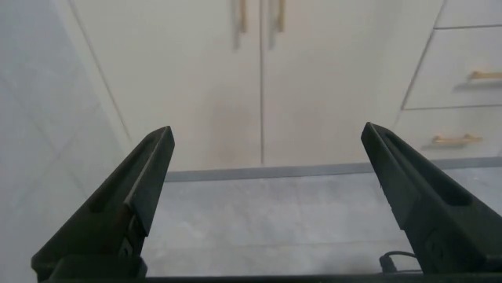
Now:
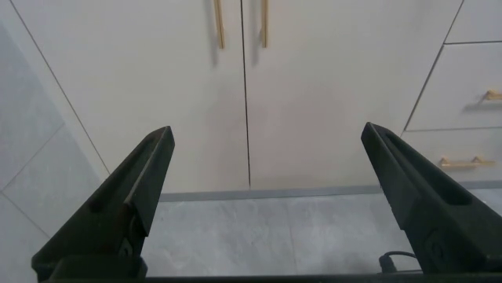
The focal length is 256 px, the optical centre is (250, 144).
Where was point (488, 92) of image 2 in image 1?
[474, 72]
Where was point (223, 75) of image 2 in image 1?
[243, 56]
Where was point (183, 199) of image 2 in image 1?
[199, 179]
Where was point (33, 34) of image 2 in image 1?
[80, 19]
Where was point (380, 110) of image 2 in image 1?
[380, 89]
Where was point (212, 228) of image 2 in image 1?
[227, 204]
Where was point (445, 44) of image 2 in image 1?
[435, 29]
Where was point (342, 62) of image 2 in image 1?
[347, 45]
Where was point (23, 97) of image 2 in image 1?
[69, 75]
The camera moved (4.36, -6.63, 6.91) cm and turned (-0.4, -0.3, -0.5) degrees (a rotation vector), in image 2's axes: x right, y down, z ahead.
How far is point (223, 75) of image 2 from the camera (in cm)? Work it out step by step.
In image 1: (243, 56)
Lens distortion: small
Without the rotation = (243, 56) rotated by (0.4, 0.3, 0.5) degrees = (245, 54)
Parallax in x = 245 - 223 = 22 px
Pixels from centre = 245 - 250 = -5 px
Depth = (focal length * move right - pixels from centre * move ahead) / parallax = (256 * 4.36 - (-5) * 6.91) / 22 = (1116.16 - (-34.55)) / 22 = 1150.71 / 22 = 52.3 cm
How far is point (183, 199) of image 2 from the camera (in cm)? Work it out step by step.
In image 1: (199, 179)
Lens distortion: small
Without the rotation = (199, 179) rotated by (0.4, 0.3, 0.5) degrees = (200, 177)
Parallax in y = 177 - 199 = -22 px
Pixels from centre = 177 - 144 = 33 px
Depth = (focal length * move down - pixels from centre * move ahead) / parallax = (256 * (-6.63) - 33 * 6.91) / (-22) = (-1697.28 - 228.03) / (-22) = -1925.31 / (-22) = 87.5 cm
